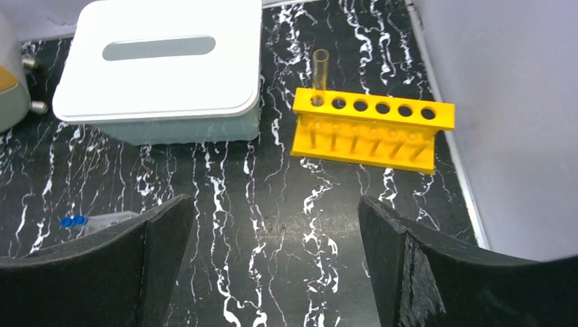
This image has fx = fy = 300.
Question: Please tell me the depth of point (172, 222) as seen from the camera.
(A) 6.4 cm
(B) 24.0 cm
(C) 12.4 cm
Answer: C

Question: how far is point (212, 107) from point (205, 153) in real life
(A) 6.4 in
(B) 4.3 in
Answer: A

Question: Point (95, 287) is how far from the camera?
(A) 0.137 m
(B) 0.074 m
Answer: B

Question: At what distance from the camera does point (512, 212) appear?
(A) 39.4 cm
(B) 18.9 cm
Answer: A

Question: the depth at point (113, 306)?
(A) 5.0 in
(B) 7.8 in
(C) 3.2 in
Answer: C

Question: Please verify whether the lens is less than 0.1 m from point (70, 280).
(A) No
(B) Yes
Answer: B

